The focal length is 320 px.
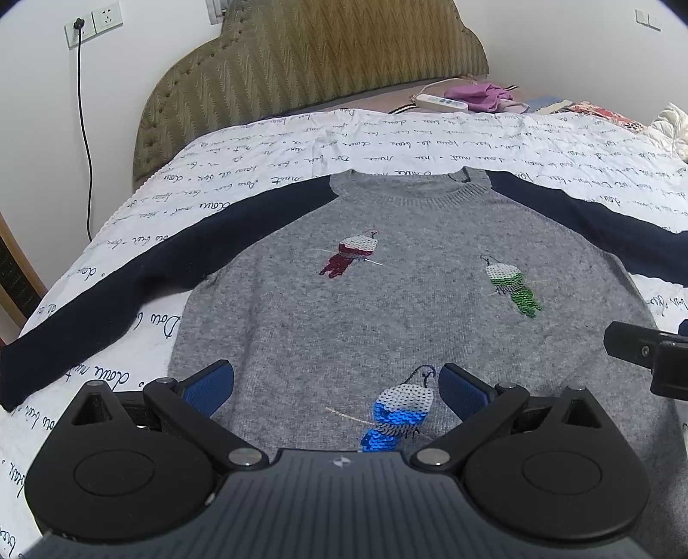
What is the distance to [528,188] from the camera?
0.36m

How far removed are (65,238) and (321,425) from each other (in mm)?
951

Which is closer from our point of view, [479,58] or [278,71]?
[278,71]

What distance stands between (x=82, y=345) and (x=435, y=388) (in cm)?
31.7

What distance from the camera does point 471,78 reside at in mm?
1537

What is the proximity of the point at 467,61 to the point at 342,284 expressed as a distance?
1.97 meters

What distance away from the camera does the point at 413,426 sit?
16.9 centimetres

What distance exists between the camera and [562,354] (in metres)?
0.19

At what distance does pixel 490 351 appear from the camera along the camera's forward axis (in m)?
0.20

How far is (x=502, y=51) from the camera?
1.49 m

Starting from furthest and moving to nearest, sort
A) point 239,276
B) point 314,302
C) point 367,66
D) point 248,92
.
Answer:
point 367,66 → point 248,92 → point 239,276 → point 314,302

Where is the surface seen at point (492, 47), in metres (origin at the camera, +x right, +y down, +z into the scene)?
(1.030, -1.628, 1.531)

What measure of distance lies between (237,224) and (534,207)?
0.35 meters

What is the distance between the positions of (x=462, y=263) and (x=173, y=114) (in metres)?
0.89

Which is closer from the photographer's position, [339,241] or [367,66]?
[339,241]

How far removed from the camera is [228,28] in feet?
2.28

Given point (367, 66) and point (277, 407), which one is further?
point (367, 66)

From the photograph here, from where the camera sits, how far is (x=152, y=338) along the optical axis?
9.73 inches

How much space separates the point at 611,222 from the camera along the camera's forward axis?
283mm

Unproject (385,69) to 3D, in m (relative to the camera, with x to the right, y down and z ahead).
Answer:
(0.196, -0.950, 1.146)

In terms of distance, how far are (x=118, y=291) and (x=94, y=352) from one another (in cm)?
7.1

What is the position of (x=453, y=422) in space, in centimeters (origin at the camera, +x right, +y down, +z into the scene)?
(6.6, 7.7, 16.7)

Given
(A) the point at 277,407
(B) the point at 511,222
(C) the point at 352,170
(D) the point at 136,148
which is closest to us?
(A) the point at 277,407
